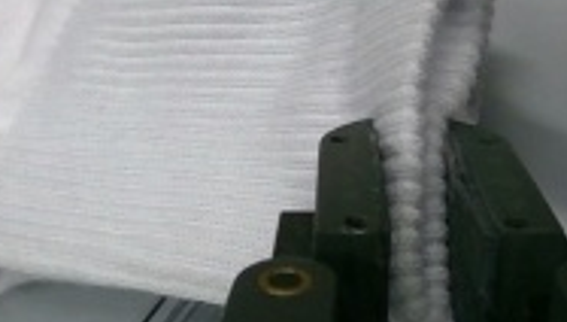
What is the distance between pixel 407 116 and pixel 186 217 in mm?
42

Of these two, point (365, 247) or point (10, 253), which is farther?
point (10, 253)

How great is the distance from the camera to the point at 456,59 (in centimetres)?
10.4

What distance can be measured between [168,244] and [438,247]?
0.149ft

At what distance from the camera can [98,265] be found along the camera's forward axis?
115 millimetres

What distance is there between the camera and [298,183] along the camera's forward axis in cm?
10.7

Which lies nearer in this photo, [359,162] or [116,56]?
[359,162]

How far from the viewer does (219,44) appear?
0.430ft

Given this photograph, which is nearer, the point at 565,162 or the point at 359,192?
the point at 359,192

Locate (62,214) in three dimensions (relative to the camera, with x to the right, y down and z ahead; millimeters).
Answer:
(-40, 10, 125)

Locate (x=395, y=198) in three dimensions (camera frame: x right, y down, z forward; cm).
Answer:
(1.6, 0.5, 9.4)

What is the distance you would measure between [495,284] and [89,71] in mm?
107

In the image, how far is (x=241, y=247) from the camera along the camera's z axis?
0.349 feet

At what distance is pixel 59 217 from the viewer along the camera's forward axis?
12.5 centimetres

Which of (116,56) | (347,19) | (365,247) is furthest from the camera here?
(116,56)

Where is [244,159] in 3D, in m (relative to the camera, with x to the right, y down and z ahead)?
(-0.006, 0.000, 0.117)

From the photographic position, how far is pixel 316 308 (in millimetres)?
65

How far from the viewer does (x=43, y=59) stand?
0.161 metres

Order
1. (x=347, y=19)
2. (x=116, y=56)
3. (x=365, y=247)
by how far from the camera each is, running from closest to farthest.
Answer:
1. (x=365, y=247)
2. (x=347, y=19)
3. (x=116, y=56)

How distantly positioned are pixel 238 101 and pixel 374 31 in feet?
0.104

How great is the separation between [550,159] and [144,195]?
0.254 feet

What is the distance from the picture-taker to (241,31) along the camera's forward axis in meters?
0.129
